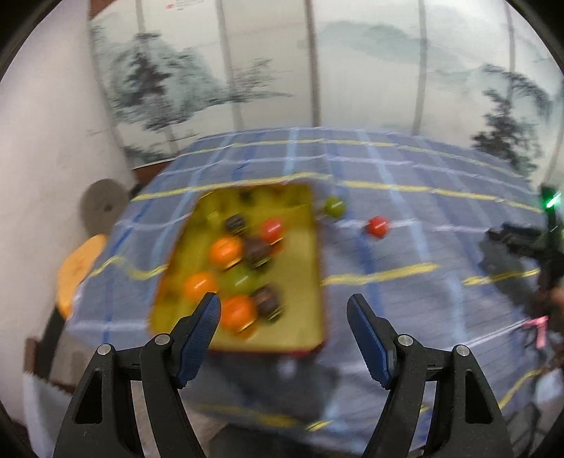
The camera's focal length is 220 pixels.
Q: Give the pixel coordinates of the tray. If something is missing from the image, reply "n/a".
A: [315, 282]
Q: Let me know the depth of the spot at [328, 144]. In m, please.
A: 0.526m.
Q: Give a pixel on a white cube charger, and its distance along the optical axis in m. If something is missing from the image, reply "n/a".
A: n/a
